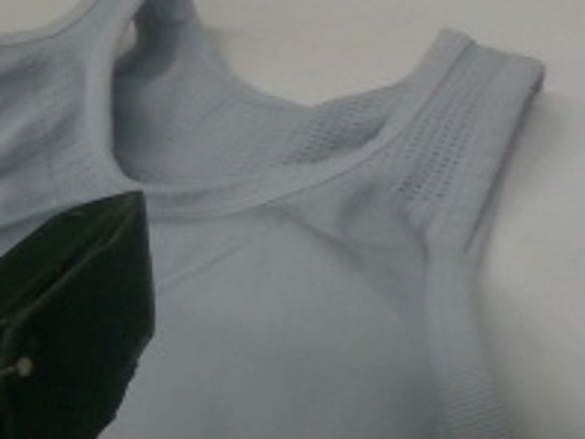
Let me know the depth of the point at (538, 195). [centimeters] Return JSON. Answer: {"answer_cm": 23.3}
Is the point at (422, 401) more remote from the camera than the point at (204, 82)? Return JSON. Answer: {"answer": false}
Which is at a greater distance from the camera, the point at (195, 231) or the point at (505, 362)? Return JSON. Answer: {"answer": "point at (195, 231)"}
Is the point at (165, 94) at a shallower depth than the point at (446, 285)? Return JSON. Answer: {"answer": false}
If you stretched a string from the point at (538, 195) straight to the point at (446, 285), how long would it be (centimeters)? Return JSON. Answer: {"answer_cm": 5.4}
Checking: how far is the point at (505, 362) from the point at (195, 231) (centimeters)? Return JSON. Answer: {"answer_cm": 12.5}
